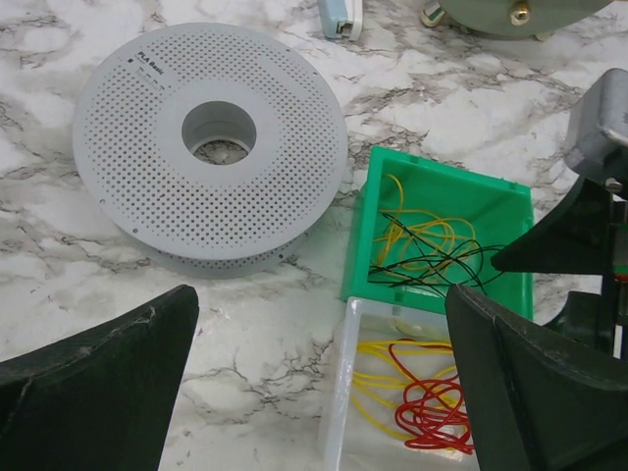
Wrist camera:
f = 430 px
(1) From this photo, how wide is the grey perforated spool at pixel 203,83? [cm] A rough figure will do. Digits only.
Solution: 20
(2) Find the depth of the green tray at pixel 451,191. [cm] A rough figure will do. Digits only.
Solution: 36
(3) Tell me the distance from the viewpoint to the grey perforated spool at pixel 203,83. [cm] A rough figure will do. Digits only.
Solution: 33
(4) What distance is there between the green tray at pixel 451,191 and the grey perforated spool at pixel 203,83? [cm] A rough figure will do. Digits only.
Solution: 22
